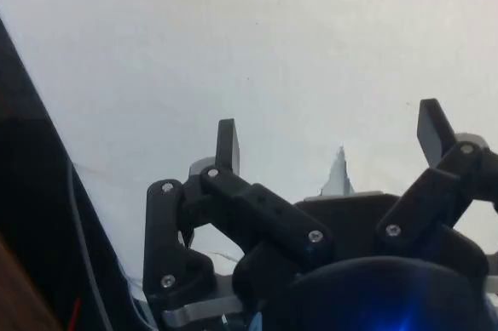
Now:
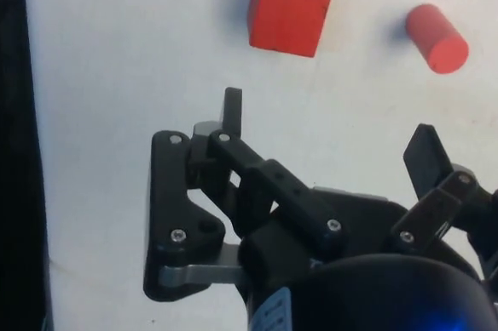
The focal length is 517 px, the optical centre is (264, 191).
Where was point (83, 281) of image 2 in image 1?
[112, 193]
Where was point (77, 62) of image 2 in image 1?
[34, 22]
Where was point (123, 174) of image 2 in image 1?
[102, 102]
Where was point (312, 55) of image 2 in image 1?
out of view
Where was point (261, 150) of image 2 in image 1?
[193, 59]
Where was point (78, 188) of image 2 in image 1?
[76, 119]
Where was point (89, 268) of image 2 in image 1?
[111, 182]
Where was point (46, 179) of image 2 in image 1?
[52, 116]
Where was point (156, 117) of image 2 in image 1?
[105, 51]
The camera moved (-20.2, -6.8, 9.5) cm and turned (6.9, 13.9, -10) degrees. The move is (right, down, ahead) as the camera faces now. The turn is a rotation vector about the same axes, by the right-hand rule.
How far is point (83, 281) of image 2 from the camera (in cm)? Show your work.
Same point in image 1: (112, 193)
Lens distortion: small
Without the rotation = (112, 193) rotated by (-6.9, -13.9, 10) degrees = (-42, 218)
Shift in x = -42 - 83 = -125 px
Pixels from centre = -42 - 264 = -306 px
Depth = (focal length × move right - pixels from centre × move ahead) / shift = (517 × (-20.2) - (-306) × 9.5) / (-125) = (-10443.4 - (-2907)) / (-125) = -7536.4 / (-125) = 60.3 cm
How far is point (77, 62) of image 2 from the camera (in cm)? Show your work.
Same point in image 1: (34, 22)
Lens distortion: small
Without the rotation = (34, 22) rotated by (-6.9, -13.9, 10) degrees = (-91, 17)
Shift in x = -91 - 77 = -168 px
Pixels from centre = -91 - 264 = -355 px
Depth = (focal length × move right - pixels from centre × move ahead) / shift = (517 × (-20.2) - (-355) × 9.5) / (-168) = (-10443.4 - (-3372.5)) / (-168) = -7070.9 / (-168) = 42.1 cm
